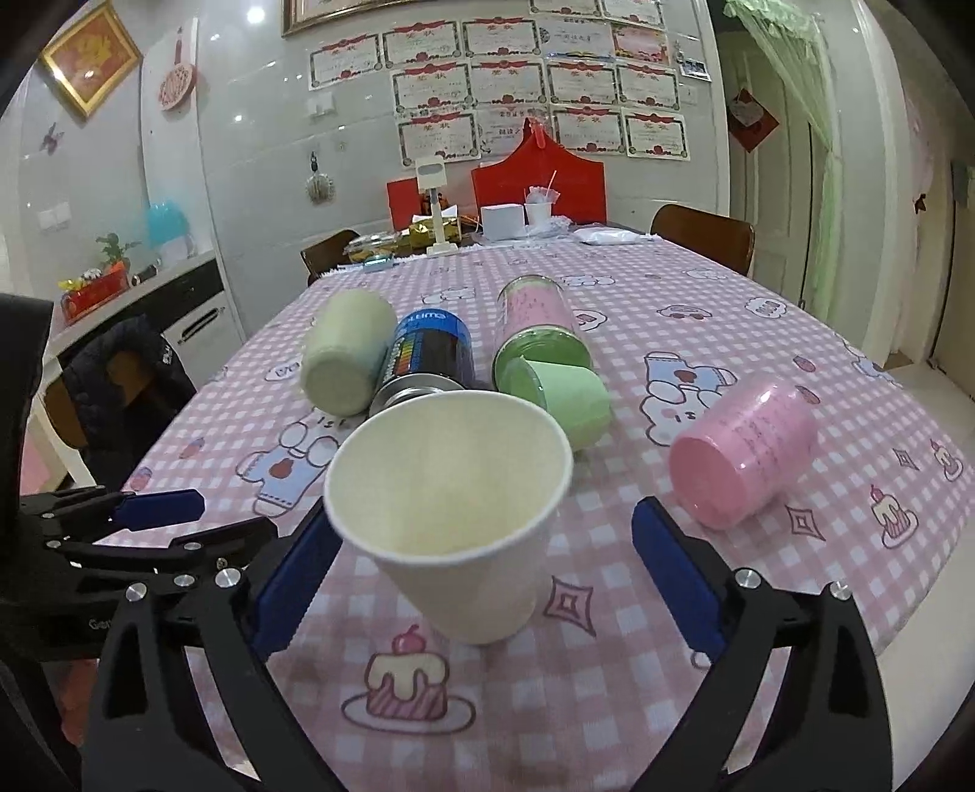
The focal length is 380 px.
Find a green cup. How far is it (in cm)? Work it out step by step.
Pixel: (573, 394)
Edges: (519, 357), (605, 429)
Span in pixels = sqrt((605 - 519)**2 + (429 - 357)**2) = 112 px
Actual span ~ 6.3 cm
Depth = focal length * actual span / span in pixels = 380 * 6.3 / 112 = 21.4 cm
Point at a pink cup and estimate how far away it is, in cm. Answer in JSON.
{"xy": [753, 443], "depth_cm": 13.7}
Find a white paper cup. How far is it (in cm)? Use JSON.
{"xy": [448, 488], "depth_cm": 13.6}
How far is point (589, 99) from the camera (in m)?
1.005
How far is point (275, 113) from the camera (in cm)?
92.7
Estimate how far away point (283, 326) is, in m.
0.510
